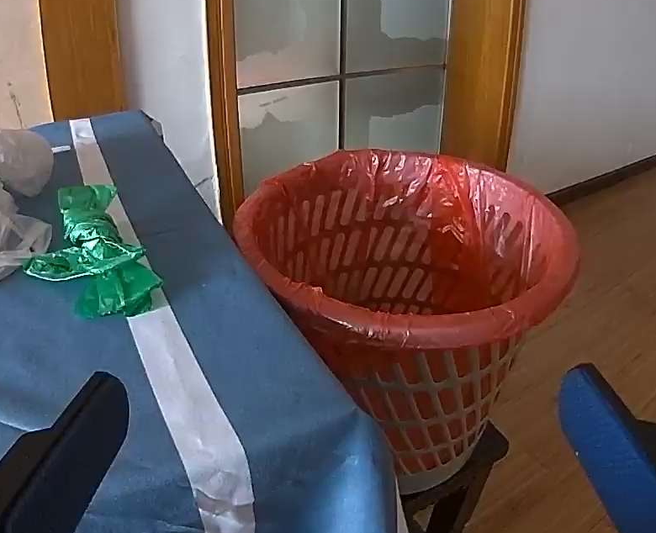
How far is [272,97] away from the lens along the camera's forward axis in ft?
4.982

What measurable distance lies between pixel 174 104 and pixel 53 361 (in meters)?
0.944

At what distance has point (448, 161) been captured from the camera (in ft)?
1.698

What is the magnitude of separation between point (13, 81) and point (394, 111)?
1.278 m

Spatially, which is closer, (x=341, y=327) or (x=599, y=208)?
(x=341, y=327)

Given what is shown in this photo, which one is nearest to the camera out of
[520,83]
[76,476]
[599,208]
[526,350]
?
[76,476]

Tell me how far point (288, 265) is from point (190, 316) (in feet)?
0.678

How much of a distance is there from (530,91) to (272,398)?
68.03 inches

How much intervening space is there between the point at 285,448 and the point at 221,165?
3.449 feet

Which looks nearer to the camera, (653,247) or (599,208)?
(653,247)

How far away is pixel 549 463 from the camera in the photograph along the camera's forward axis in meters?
1.034

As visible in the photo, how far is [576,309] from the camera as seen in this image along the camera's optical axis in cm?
148.8

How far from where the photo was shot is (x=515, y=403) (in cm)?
119.9

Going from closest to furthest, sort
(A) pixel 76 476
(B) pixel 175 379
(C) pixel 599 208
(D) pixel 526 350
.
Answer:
(A) pixel 76 476 < (B) pixel 175 379 < (D) pixel 526 350 < (C) pixel 599 208

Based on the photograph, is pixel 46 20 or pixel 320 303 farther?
pixel 46 20

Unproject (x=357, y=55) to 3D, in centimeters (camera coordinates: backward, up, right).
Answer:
(-159.1, 68.3, 9.5)

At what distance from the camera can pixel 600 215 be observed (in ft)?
6.610

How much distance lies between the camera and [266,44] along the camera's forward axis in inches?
55.77

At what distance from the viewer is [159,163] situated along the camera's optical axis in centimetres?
50.1

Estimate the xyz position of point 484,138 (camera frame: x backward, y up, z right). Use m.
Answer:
(-1.716, 0.443, 0.544)

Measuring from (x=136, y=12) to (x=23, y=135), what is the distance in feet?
2.259

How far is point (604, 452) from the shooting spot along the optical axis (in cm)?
8.3

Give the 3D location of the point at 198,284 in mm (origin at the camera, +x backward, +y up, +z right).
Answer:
(-327, -12, -83)
